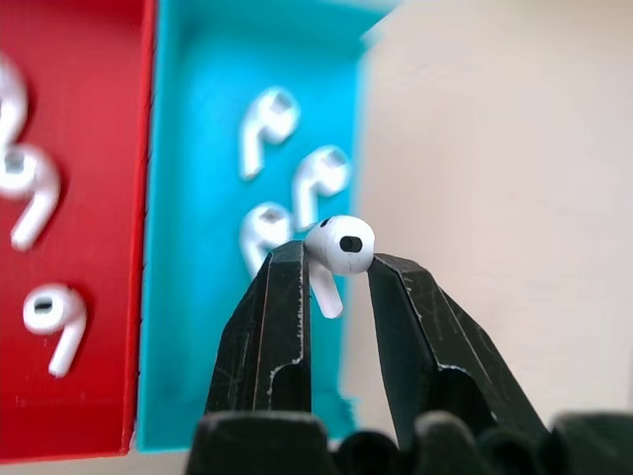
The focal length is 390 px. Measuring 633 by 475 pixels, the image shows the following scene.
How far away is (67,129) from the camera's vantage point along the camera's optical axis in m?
0.133

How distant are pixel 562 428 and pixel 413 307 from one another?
0.094 ft

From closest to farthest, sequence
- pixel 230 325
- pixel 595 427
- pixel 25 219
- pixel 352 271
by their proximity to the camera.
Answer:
1. pixel 595 427
2. pixel 230 325
3. pixel 352 271
4. pixel 25 219

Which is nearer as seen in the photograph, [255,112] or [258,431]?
[258,431]

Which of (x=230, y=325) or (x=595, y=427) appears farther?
(x=230, y=325)

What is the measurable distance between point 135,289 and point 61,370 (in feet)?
0.157

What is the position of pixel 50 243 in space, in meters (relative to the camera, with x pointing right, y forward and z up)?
(-0.090, 0.134, -0.002)

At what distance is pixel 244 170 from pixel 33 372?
102mm

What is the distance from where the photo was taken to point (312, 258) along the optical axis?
0.102 meters

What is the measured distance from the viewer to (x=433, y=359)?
0.062 meters

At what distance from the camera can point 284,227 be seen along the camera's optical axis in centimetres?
14.6

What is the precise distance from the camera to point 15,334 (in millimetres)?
133

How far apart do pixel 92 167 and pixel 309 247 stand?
8.7cm

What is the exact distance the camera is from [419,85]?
0.539ft

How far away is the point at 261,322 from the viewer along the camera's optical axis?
6.7cm

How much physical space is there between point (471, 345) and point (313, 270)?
0.157 feet

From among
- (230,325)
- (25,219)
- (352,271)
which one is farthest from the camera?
(25,219)

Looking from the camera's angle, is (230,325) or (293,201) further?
(293,201)

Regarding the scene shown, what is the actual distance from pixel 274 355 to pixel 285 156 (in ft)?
0.340

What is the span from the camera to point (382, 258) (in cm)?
9.2

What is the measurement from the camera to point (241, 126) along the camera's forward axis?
0.481ft

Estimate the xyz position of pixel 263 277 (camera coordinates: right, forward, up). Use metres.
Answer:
(-0.010, 0.080, -0.008)

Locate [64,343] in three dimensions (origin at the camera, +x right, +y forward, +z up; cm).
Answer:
(-8.4, 13.1, -3.6)
